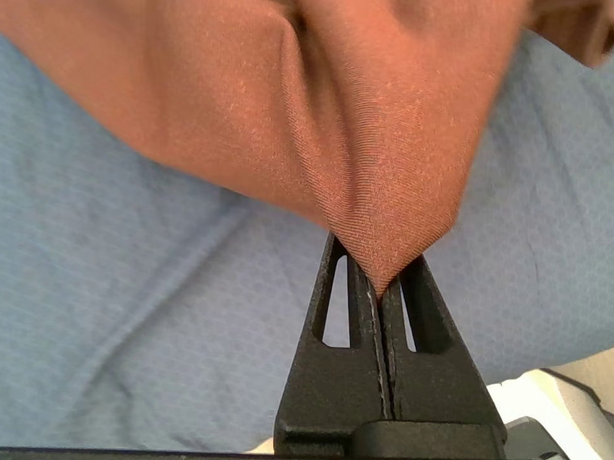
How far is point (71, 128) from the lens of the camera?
0.817 ft

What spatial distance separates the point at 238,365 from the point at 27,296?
121 mm

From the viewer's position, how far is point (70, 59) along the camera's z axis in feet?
0.736

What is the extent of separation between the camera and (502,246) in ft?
0.794

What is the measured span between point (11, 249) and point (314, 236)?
0.548 feet

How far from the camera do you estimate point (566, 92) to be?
24.8 centimetres

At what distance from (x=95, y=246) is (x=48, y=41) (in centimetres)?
11.0

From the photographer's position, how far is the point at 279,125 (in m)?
0.140

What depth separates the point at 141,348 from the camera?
24.1 centimetres

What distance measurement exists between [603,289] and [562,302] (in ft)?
0.092

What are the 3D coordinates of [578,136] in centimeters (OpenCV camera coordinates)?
(16.8, -5.8, 24.7)

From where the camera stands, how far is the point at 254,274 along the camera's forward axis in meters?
0.242

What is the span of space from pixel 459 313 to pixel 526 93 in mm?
141

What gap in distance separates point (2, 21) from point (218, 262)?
17.5cm

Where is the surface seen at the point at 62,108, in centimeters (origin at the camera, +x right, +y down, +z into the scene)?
(-14.1, -7.0, 25.1)

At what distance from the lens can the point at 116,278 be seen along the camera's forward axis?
0.237 metres

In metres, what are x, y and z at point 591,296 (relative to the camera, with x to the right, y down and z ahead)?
(0.174, 0.041, 0.243)

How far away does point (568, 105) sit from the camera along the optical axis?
24.8 centimetres
